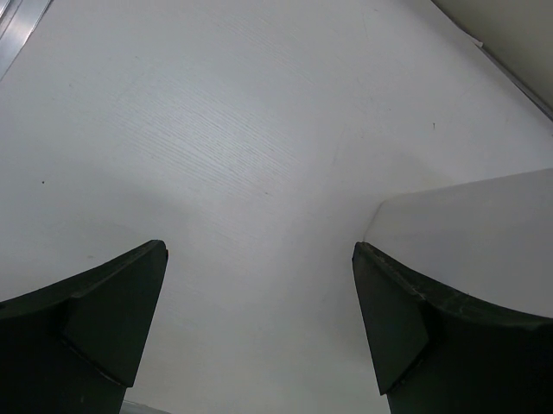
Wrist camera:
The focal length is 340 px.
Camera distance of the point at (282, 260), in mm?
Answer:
453
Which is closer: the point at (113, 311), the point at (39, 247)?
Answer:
point at (113, 311)
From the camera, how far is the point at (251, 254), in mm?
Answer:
438
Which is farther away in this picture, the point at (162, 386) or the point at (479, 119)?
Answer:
point at (479, 119)
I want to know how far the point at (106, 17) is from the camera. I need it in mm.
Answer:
369
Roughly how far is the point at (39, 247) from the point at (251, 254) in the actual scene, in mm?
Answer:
236
